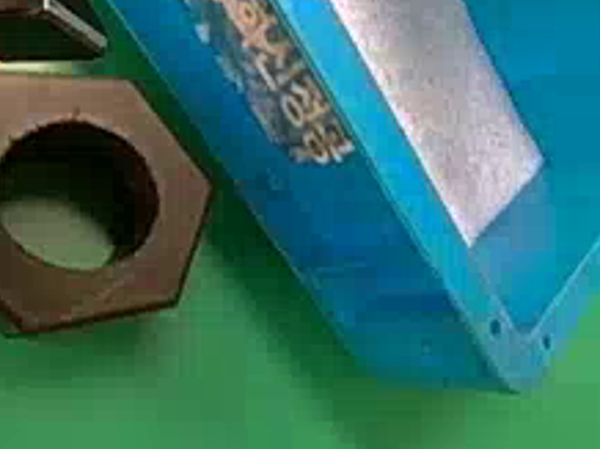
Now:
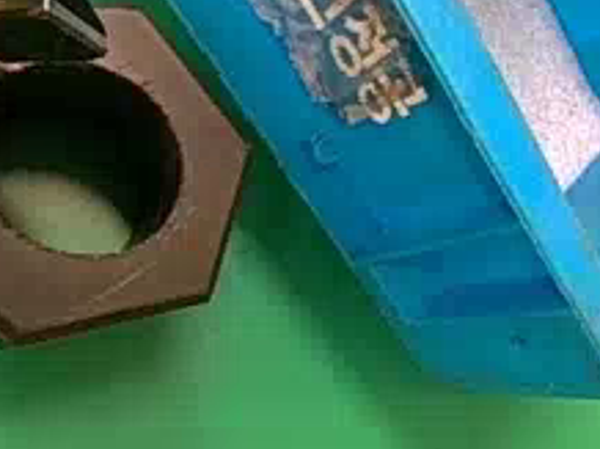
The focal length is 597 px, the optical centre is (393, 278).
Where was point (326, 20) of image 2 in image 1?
[277, 84]
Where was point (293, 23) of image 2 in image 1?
[252, 83]
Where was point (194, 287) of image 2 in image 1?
[164, 295]
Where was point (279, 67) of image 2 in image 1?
[242, 115]
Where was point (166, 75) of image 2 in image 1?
[148, 133]
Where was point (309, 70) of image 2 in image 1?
[266, 119]
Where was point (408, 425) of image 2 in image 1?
[346, 412]
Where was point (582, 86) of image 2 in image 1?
[513, 121]
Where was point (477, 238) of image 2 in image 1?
[394, 259]
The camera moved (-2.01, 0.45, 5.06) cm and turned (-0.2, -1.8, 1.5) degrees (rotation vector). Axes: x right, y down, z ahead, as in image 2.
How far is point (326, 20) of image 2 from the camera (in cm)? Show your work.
In image 1: (277, 84)
Lens distortion: small
With the camera's turn undone = (277, 84) rotated by (0.2, 1.8, -1.5) degrees = (291, 86)
Disparity in y = 86 − 20 = 66 px
Pixels from centre = 86 − 278 = -192 px
Depth = (focal length × move down − pixels from centre × move ahead) ÷ disparity = (597 × 0.45 − (-192) × 5.06) ÷ 66 = (268.65 − (-971.52)) ÷ 66 = 1240.17 ÷ 66 = 18.8 cm
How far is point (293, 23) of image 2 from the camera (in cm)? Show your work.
In image 1: (252, 83)
Lens distortion: small
With the camera's turn undone = (252, 83) rotated by (0.2, 1.8, -1.5) degrees = (266, 86)
Disparity in y = 86 − 23 = 63 px
Pixels from centre = 86 − 278 = -192 px
Depth = (focal length × move down − pixels from centre × move ahead) ÷ disparity = (597 × 0.45 − (-192) × 5.06) ÷ 63 = (268.65 − (-971.52)) ÷ 63 = 1240.17 ÷ 63 = 19.7 cm
